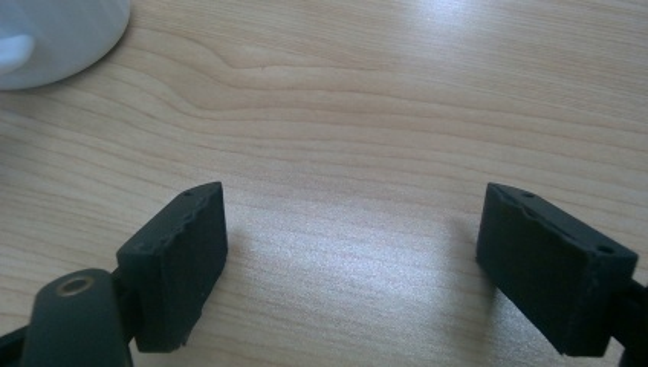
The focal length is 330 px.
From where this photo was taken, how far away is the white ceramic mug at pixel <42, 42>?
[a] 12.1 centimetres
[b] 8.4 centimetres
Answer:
[a] 12.1 centimetres
